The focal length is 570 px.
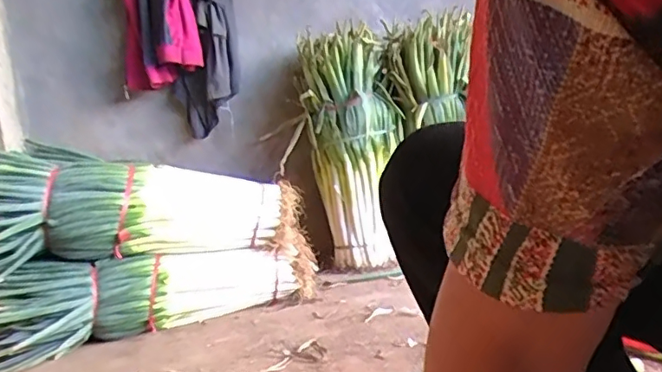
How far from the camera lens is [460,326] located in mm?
287

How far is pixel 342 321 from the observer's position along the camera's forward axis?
1.406 m

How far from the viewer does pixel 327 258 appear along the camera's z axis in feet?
6.238

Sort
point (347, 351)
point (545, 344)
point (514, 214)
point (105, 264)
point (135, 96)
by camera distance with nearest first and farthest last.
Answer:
1. point (514, 214)
2. point (545, 344)
3. point (347, 351)
4. point (105, 264)
5. point (135, 96)

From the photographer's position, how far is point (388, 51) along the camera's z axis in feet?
6.086

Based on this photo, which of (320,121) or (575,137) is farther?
(320,121)

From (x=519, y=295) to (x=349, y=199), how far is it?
1574mm

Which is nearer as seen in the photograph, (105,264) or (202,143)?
(105,264)

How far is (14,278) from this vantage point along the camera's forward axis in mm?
1392

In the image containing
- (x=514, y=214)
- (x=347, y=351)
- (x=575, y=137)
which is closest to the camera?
(x=575, y=137)

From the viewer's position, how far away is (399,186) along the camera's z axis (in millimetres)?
443

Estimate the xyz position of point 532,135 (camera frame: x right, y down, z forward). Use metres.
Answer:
(0.076, -0.019, 0.214)

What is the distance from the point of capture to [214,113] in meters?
1.896

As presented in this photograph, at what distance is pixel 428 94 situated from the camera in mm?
1817

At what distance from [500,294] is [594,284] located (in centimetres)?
3.8

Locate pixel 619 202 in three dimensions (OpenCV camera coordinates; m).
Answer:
(0.107, 0.006, 0.211)

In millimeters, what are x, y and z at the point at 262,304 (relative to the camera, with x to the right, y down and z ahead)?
(-194, 334, 1594)

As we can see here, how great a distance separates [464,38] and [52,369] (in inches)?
60.02

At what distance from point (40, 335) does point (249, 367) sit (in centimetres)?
55.4

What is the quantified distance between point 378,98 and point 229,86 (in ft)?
1.646

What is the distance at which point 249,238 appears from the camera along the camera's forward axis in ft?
5.141

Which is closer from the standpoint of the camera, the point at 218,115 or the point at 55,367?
the point at 55,367

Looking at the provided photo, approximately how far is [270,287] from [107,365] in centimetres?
47.4
